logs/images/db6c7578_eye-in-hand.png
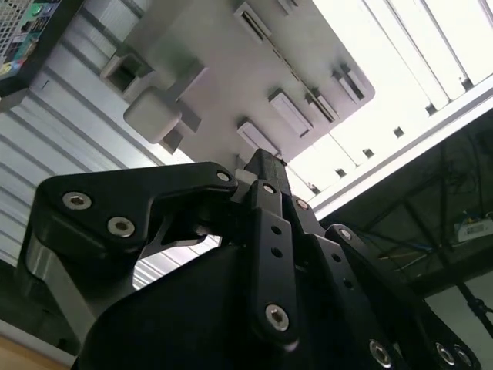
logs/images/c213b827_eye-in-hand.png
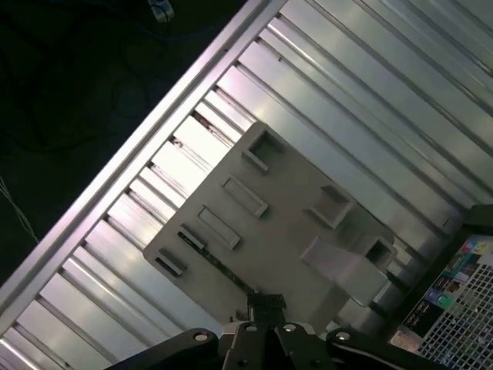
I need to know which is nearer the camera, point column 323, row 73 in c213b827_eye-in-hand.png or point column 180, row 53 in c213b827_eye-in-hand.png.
point column 323, row 73 in c213b827_eye-in-hand.png
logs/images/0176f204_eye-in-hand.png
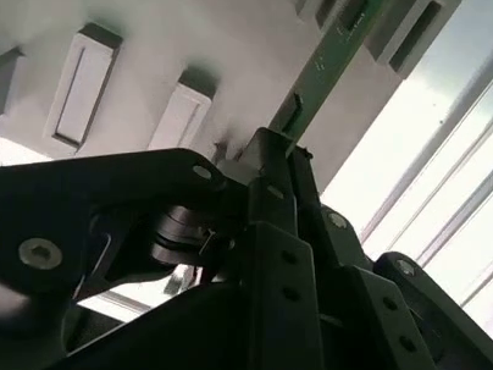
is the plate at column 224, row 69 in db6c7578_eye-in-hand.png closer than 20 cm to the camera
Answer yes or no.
no
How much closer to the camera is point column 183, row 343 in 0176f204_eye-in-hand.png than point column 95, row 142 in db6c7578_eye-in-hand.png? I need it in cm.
29.8 cm
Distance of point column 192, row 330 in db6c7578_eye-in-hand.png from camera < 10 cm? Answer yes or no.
yes
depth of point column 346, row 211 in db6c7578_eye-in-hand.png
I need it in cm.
about 136.3 cm
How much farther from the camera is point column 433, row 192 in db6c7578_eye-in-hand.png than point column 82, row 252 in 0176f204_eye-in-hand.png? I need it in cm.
121.0 cm
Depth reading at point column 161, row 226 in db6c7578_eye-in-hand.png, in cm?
about 10.2 cm
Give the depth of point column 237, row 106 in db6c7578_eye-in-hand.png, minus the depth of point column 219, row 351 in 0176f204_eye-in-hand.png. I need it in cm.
25.7 cm
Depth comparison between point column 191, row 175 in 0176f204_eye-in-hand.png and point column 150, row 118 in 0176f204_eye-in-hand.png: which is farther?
point column 150, row 118 in 0176f204_eye-in-hand.png
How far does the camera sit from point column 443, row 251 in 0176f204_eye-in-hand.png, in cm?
about 27.3 cm
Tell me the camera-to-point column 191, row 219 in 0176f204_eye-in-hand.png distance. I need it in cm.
about 11.2 cm
